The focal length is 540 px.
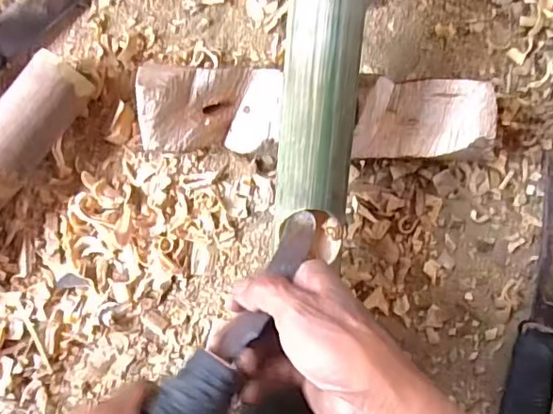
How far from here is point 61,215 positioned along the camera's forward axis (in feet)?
1.59

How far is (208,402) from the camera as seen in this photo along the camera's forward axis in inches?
12.61

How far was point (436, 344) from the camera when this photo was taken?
0.51 meters

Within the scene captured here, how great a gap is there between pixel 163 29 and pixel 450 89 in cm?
26.1

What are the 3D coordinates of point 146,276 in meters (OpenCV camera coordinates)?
(-0.115, 0.061, 0.488)

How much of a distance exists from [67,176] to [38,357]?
161 millimetres

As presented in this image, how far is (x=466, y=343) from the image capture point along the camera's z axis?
516 mm

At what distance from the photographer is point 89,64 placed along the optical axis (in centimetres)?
48.2

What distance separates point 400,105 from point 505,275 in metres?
0.20

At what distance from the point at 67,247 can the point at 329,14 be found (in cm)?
29.9

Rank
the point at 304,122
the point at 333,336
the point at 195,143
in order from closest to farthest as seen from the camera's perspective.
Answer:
the point at 333,336 < the point at 304,122 < the point at 195,143

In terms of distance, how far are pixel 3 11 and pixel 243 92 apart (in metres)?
0.21

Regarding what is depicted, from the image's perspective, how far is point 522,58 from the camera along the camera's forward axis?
496mm

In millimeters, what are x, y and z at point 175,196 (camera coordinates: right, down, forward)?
(-90, -10, 490)

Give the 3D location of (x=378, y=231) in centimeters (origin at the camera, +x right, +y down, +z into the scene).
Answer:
(9.6, 2.3, 50.3)

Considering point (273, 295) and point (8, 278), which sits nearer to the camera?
point (273, 295)

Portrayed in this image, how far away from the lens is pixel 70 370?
19.43 inches

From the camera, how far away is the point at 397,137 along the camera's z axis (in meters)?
0.47

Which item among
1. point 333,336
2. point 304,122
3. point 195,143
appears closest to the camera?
point 333,336

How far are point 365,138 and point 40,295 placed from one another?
12.50 inches

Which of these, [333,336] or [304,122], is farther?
[304,122]

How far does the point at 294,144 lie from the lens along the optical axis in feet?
1.34
